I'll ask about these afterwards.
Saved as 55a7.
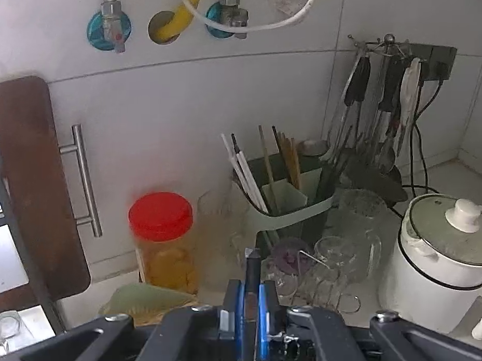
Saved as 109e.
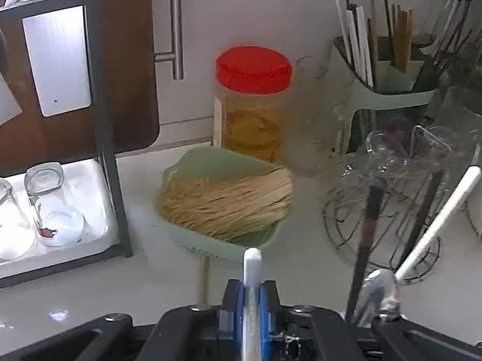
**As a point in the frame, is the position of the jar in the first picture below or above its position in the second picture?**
below

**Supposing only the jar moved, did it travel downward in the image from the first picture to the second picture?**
no

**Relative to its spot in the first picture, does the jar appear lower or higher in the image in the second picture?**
higher

